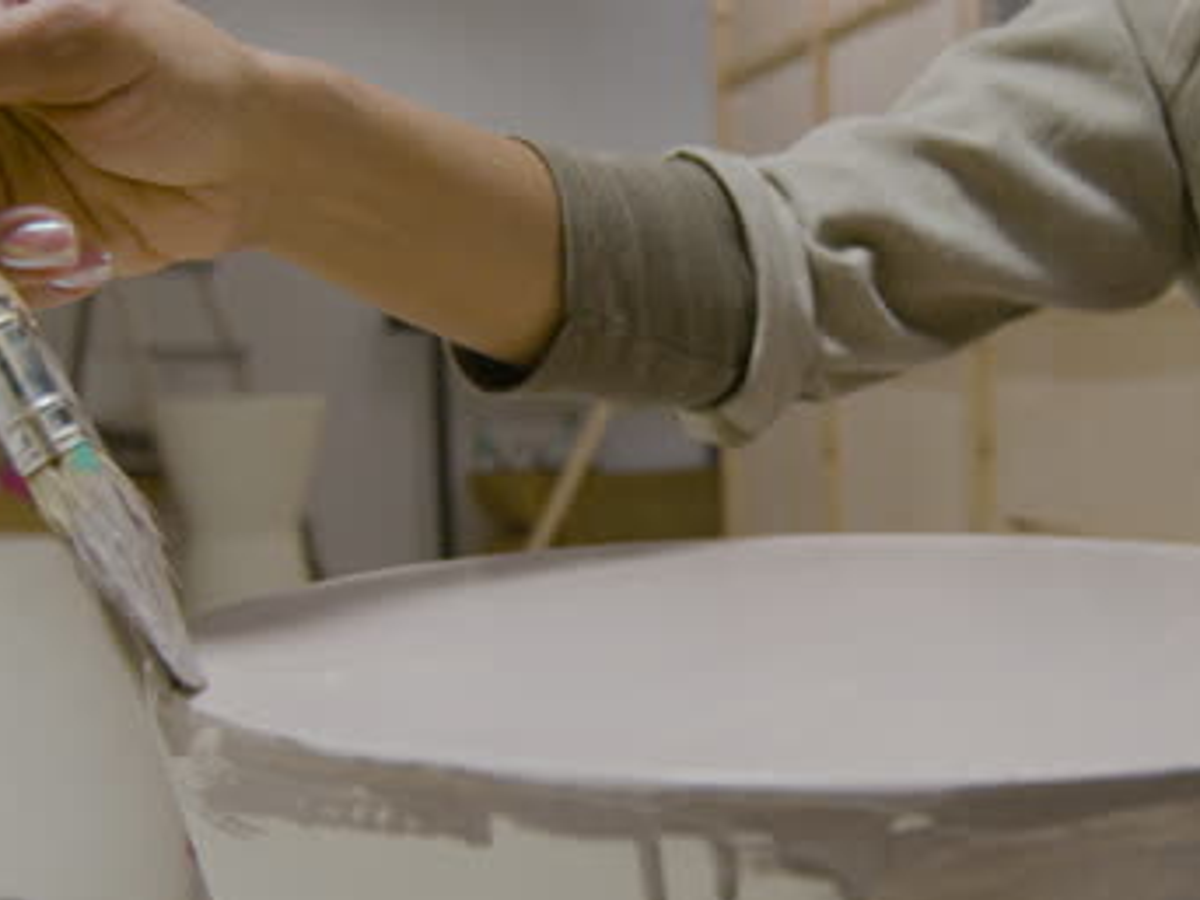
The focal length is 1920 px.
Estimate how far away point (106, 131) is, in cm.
52.8
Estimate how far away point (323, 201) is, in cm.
60.2
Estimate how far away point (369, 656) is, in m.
0.533
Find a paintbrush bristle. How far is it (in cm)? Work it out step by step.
Position in the image: (120, 551)
Opposite edges: (64, 457), (197, 688)
Size in the image = √((197 − 64)² + (688 − 457)²) = 267 px
Actual size ≈ 6.1 cm
Depth = focal length × actual size ÷ size in the image = 1920 × 6.1 ÷ 267 = 43.9 cm
